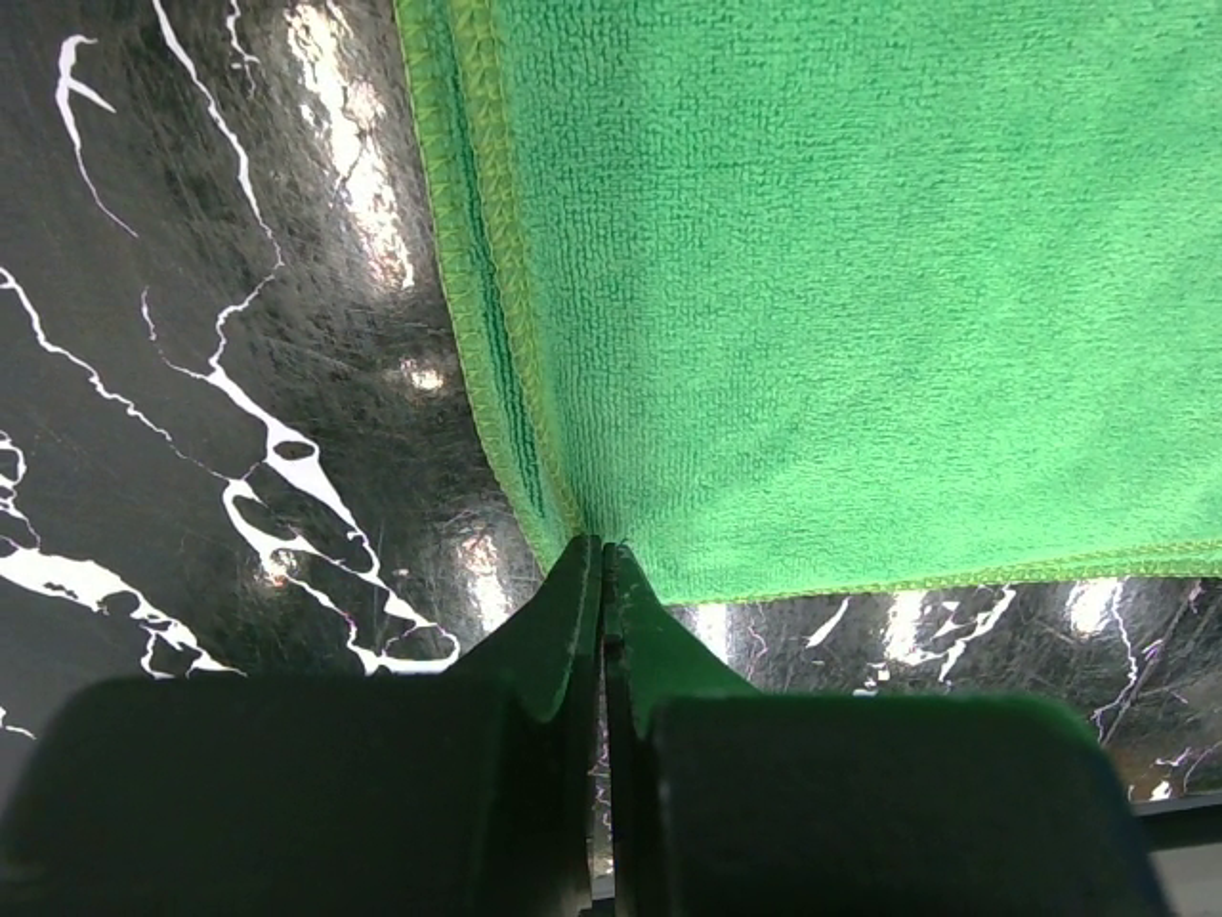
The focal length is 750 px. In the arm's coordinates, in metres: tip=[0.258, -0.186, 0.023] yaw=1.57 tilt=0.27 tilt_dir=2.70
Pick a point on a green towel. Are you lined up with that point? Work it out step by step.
Green towel: pixel (833, 291)
Spot straight below the gripper: (599, 526)
Gap right in the image ≈ 0.041 m
Gap up in the image ≈ 0.052 m
Image right, in the arm's axes = (cos(yaw), sin(yaw)) = (cos(1.57), sin(1.57)) = (0.001, 1.000)
Image up, in the arm's axes = (-sin(yaw), cos(yaw)) = (-1.000, 0.001)
Move = gap right * image right + gap up * image up = 0.041 * (0.001, 1.000) + 0.052 * (-1.000, 0.001) = (-0.052, 0.041) m
Target = tip + move = (0.258, -0.186) + (-0.052, 0.041) = (0.206, -0.145) m
Distance to move = sqrt((-0.052)^2 + 0.041^2) = 0.066 m
Lined up (within 0.02 m)? 0.066 >= 0.02, so no
